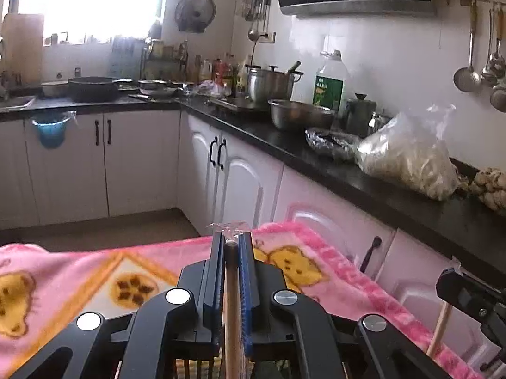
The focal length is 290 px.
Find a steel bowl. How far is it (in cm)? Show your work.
Location: (300, 113)
Endpoints: (270, 113), (332, 121)
Size in the image = √((332 − 270)² + (121 − 113)²) = 63 px
True size ≈ 22.3 cm
Depth = focal length × true size ÷ size in the image = 290 × 22.3 ÷ 63 = 102.7 cm
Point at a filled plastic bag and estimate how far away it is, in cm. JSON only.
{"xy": [411, 161], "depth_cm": 57.0}
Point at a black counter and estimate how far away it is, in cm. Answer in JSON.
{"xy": [437, 208], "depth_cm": 50.4}
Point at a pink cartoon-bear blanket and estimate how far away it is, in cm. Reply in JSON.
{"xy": [69, 286], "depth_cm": 43.8}
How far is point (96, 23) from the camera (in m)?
1.565
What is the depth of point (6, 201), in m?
1.143
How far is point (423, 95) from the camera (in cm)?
88.1
